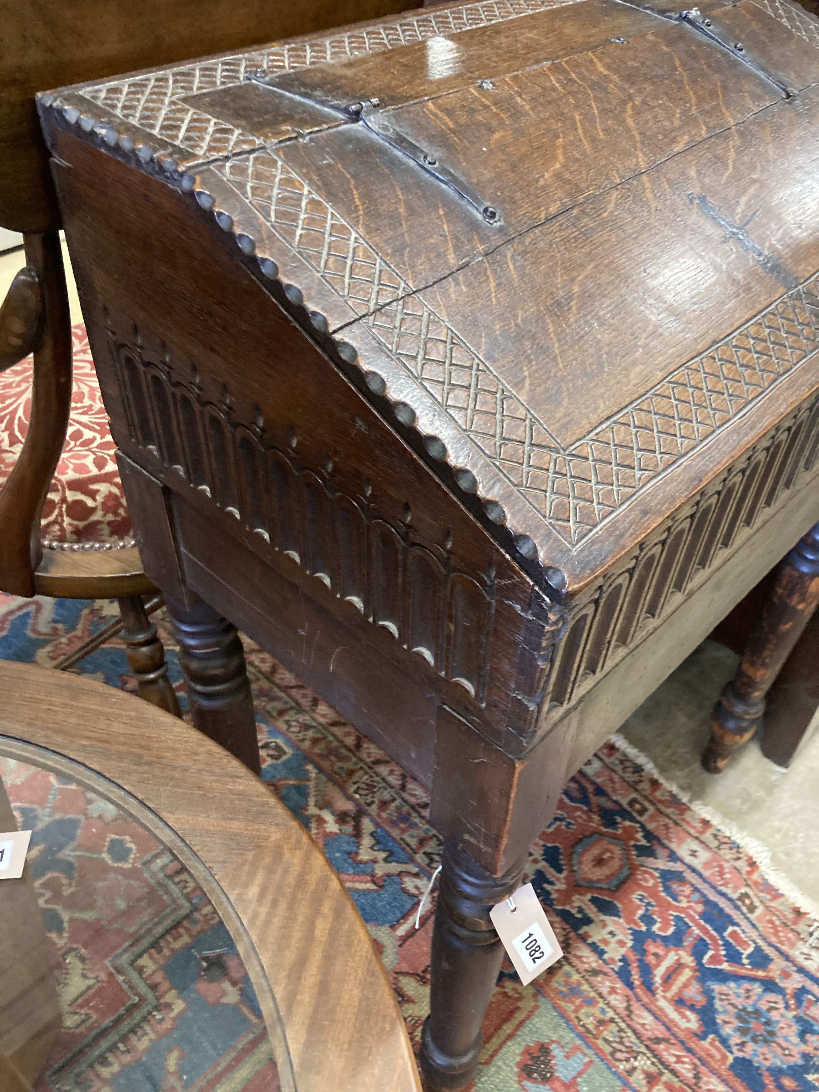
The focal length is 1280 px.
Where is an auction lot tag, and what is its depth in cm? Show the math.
Location: (525, 933)
Edges: (515, 892), (539, 973)
Size in pixels = sqrt((539 - 515)^2 + (973 - 892)^2) = 84 px
Actual size ≈ 6.5 cm
Depth = focal length * actual size / size in pixels = 1280 * 6.5 / 84 = 99.0 cm
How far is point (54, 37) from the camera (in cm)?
91.9
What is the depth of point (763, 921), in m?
1.389
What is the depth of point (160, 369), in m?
0.905
